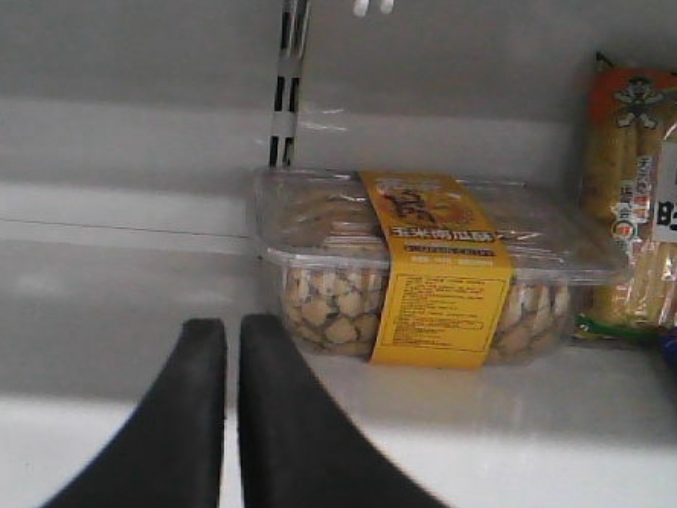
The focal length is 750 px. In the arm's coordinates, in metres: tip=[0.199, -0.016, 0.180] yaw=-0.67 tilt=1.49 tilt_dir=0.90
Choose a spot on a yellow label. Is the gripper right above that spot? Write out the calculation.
Yellow label: pixel (427, 263)
Going straight down, the gripper lands at: (228, 371)
Gap right in the picture ≈ 0.133 m
Gap up in the picture ≈ 0.293 m
Picture right, in the arm's axes = (cos(yaw), sin(yaw)) = (cos(-0.67), sin(-0.67)) = (0.784, -0.621)
Picture up, in the arm's axes = (-sin(yaw), cos(yaw)) = (0.621, 0.784)
Move = gap right × picture right + gap up × picture up = 0.133 × (0.784, -0.621) + 0.293 × (0.621, 0.784) = (0.286, 0.147) m
New position = tip + move = (0.199, -0.016) + (0.286, 0.147) = (0.485, 0.131) m
Length of the move = √(0.286² + 0.147²) = 0.322 m
Lined up (within 0.02 m)? 0.322 ≥ 0.02, so no
